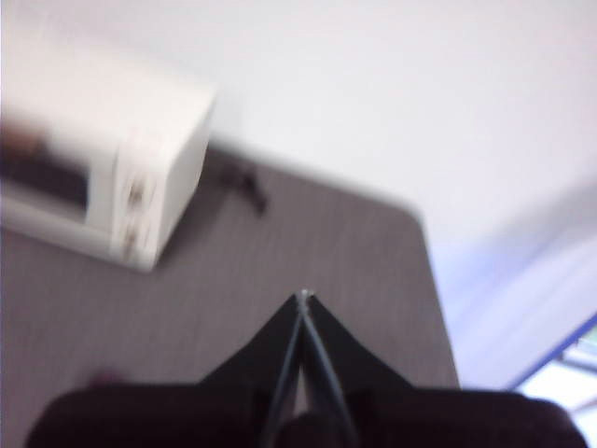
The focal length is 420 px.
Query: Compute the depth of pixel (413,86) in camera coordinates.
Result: About 0.811 metres.
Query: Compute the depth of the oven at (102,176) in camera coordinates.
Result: About 0.538 metres.
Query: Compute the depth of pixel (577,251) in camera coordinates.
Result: About 1.039 metres.
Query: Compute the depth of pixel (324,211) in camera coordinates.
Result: About 0.887 metres.
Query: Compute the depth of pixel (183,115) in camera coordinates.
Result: About 0.596 metres.
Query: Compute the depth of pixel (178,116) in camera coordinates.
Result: About 0.591 metres.
